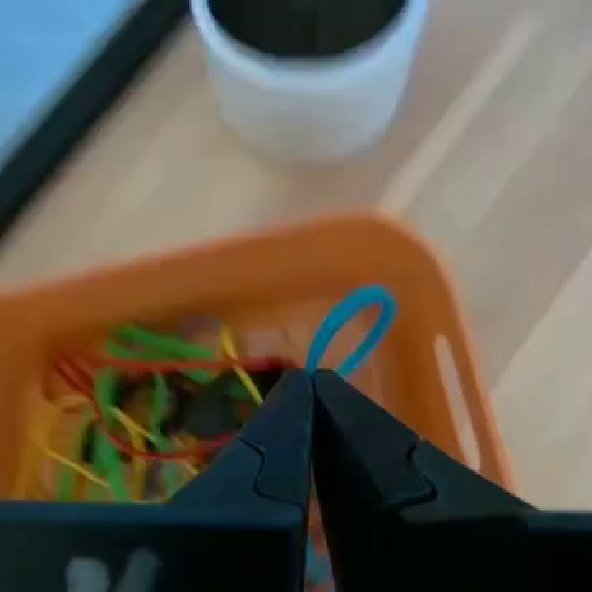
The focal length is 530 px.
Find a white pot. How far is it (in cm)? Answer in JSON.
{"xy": [309, 107], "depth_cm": 22.2}
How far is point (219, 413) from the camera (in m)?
0.214
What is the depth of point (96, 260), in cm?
27.3
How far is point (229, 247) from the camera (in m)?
0.189
